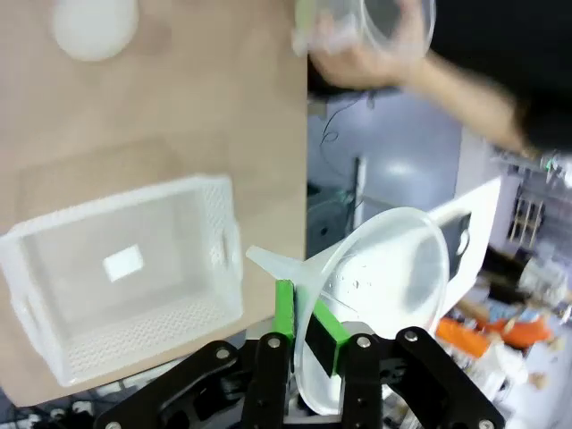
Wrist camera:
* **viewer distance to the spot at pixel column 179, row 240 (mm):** 447
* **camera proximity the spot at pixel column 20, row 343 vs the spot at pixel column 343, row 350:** spot at pixel column 343, row 350
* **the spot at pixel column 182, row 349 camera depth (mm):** 500
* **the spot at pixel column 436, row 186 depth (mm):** 2813
